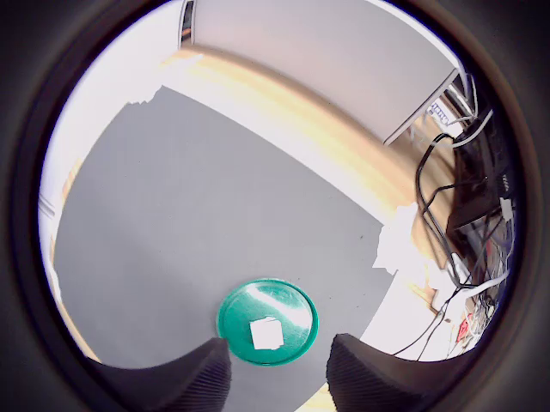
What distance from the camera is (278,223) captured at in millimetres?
212

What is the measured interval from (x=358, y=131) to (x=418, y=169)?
93 mm

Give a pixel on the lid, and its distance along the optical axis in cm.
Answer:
(290,305), 19.2 cm

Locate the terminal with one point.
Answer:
[265,334]

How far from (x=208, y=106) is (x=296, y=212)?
0.15 m

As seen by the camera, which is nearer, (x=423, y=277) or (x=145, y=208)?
(x=145, y=208)

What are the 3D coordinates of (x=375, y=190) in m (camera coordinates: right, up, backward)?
(0.103, 0.024, -0.236)

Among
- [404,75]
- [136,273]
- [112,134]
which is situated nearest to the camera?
[404,75]

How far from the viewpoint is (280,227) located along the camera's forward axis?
8.32 inches

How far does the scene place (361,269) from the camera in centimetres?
21.3

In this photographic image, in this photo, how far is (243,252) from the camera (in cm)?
20.1

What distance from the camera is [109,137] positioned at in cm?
20.4

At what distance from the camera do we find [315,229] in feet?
0.71

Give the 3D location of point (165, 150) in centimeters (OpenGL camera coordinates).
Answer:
(-11.2, 6.3, -21.2)

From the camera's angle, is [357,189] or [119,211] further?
[357,189]

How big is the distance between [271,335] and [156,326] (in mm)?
108

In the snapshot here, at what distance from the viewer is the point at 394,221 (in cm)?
23.1

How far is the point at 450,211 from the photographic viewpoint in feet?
0.83

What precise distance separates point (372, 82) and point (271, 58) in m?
0.13
